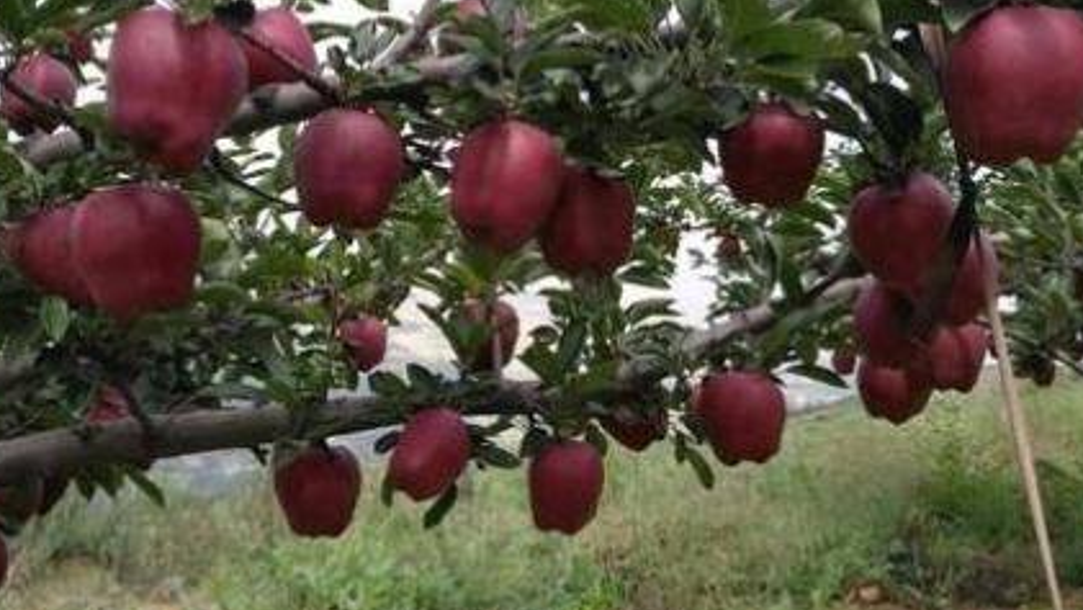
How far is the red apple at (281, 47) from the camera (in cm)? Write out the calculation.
Endpoints: (281, 5), (281, 84)
Actual span ≈ 6.2 cm
Span in pixels = 84 - 5 = 79 px
Focal length ≈ 1440 px
Distance from the camera = focal length × actual span / span in pixels = 1440 × 6.2 / 79 = 113.0 cm
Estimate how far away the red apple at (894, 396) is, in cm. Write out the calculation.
Endpoints: (856, 380), (931, 396)
Actual span ≈ 9.0 cm
Span in pixels = √((931 - 856)² + (396 - 380)²) = 77 px
Distance from the camera = focal length × actual span / span in pixels = 1440 × 9.0 / 77 = 168.3 cm
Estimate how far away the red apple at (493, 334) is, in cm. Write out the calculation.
Endpoints: (493, 299), (492, 370)
Actual span ≈ 9.5 cm
Span in pixels = √((493 - 492)² + (370 - 299)²) = 71 px
Distance from the camera = focal length × actual span / span in pixels = 1440 × 9.5 / 71 = 192.7 cm
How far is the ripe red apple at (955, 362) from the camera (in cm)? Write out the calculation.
Endpoints: (960, 325), (960, 392)
Actual span ≈ 7.6 cm
Span in pixels = 392 - 325 = 67 px
Distance from the camera = focal length × actual span / span in pixels = 1440 × 7.6 / 67 = 163.3 cm
